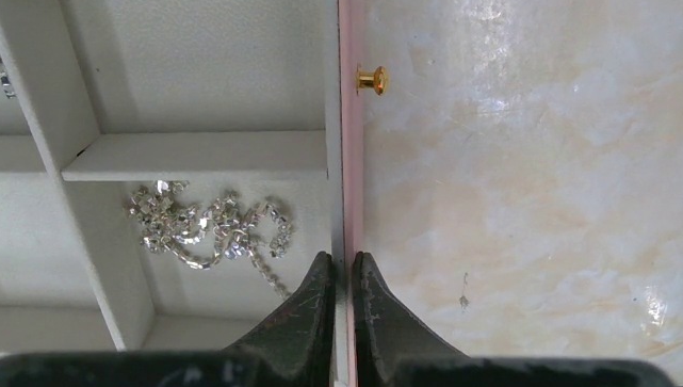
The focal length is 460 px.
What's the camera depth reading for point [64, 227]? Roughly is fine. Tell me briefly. Roughly 20 centimeters.
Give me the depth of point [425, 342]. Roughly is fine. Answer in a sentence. The camera is 8 centimeters from point [425, 342].
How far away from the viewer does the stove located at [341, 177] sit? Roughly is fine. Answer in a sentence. There isn't a stove in this view.
